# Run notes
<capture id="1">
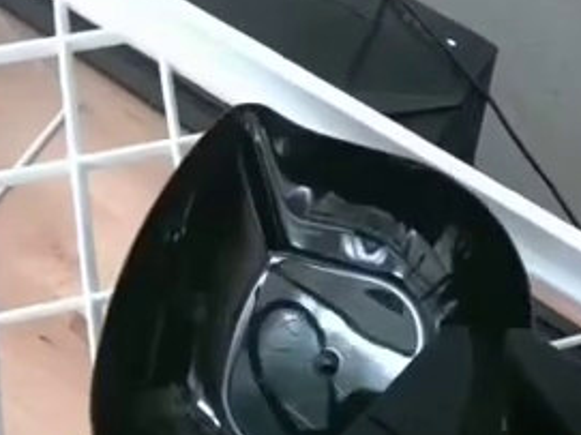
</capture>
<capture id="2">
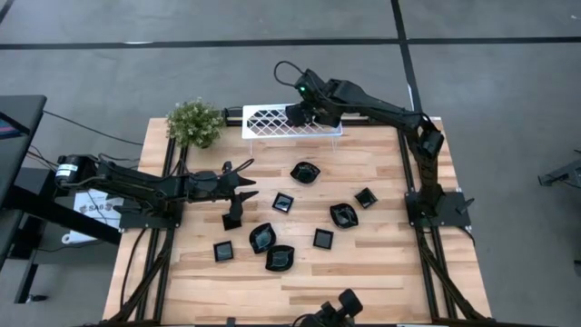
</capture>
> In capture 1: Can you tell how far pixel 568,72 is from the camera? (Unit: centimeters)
122.9 cm
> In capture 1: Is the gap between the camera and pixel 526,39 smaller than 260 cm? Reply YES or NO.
YES
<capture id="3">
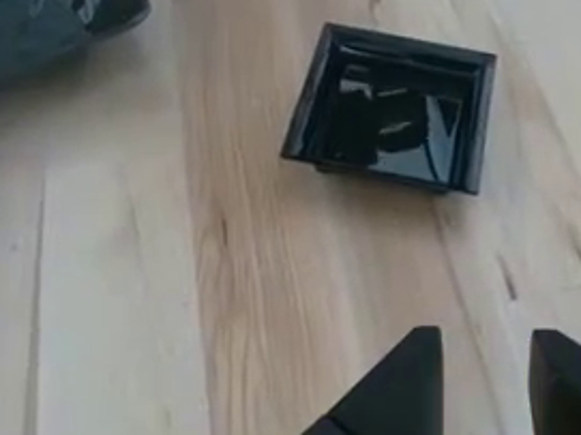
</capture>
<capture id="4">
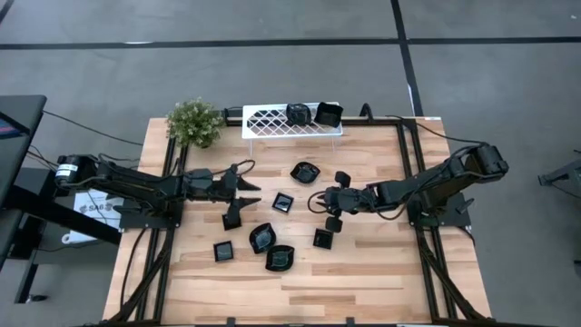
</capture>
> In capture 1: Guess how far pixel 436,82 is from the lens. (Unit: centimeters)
73.9 cm
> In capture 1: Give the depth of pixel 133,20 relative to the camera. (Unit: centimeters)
19.6 cm
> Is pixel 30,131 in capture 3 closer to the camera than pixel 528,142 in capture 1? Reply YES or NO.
YES
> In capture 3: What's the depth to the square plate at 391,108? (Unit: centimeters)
23.9 cm
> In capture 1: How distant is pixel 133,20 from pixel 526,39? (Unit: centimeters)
120.2 cm
